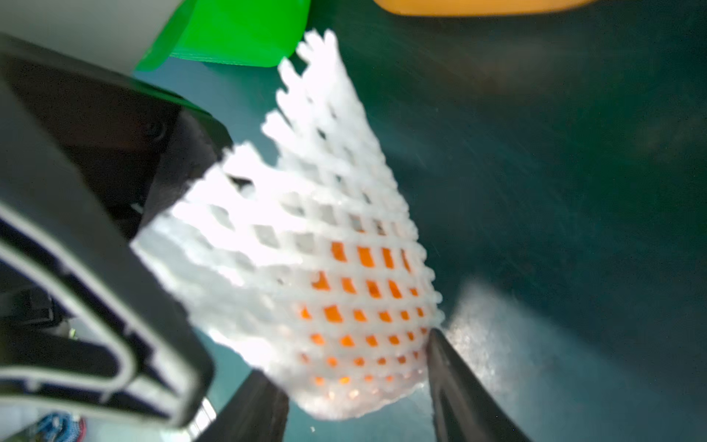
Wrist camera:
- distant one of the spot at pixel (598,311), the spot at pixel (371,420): the spot at pixel (371,420)
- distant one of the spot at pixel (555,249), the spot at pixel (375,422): the spot at pixel (375,422)
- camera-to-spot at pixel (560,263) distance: 0.115 m
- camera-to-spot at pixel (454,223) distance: 0.139 m
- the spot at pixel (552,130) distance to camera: 0.116 m
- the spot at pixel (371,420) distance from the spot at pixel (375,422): 0.003 m
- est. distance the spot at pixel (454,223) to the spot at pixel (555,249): 0.045 m
